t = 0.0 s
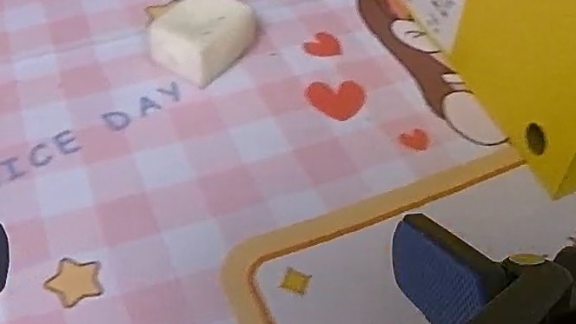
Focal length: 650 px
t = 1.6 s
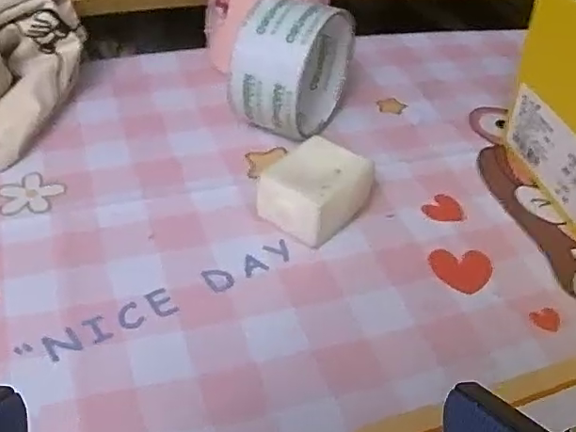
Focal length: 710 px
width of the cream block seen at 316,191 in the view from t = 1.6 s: 5.8 cm
